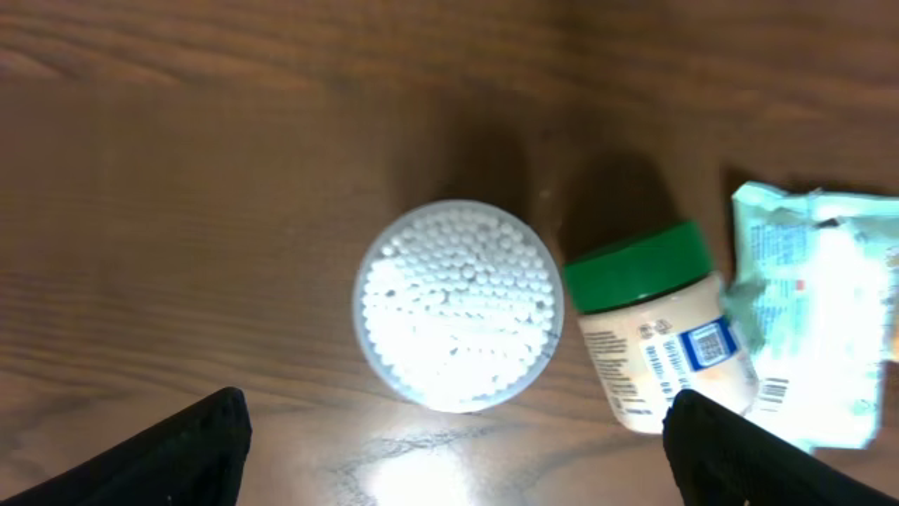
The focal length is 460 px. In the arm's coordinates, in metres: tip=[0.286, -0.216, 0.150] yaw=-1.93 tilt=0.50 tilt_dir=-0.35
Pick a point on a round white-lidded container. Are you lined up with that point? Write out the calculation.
Round white-lidded container: at (457, 293)
Spot straight below the gripper: (451, 351)
Gap right in the picture ≈ 0.002 m
Gap up in the picture ≈ 0.022 m
Picture right, in the arm's axes = (cos(yaw), sin(yaw)) = (cos(-1.93), sin(-1.93)) = (-0.352, -0.936)
Picture up, in the arm's axes = (-sin(yaw), cos(yaw)) = (0.936, -0.352)
Move = gap right * picture right + gap up * picture up = 0.002 * (-0.352, -0.936) + 0.022 * (0.936, -0.352) = (0.020, -0.010) m
Target = tip + move = (0.286, -0.216) + (0.020, -0.010) = (0.306, -0.226) m
Length of the move = sqrt(0.020^2 + (-0.010)^2) = 0.022 m
Lined up (within 0.02 m)? 0.022 >= 0.02, so no
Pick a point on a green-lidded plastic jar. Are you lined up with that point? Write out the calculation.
Green-lidded plastic jar: at (666, 349)
Spot straight below the gripper: (451, 351)
Gap right in the picture ≈ 0.088 m
Gap up in the picture ≈ 0.000 m
Picture right, in the arm's axes = (cos(yaw), sin(yaw)) = (cos(-1.93), sin(-1.93)) = (-0.352, -0.936)
Picture up, in the arm's axes = (-sin(yaw), cos(yaw)) = (0.936, -0.352)
Move = gap right * picture right + gap up * picture up = 0.088 * (-0.352, -0.936) + 0.000 * (0.936, -0.352) = (-0.031, -0.082) m
Target = tip + move = (0.286, -0.216) + (-0.031, -0.082) = (0.255, -0.298) m
Length of the move = sqrt((-0.031)^2 + (-0.082)^2) = 0.088 m
Lined up (within 0.02 m)? 0.088 >= 0.02, so no
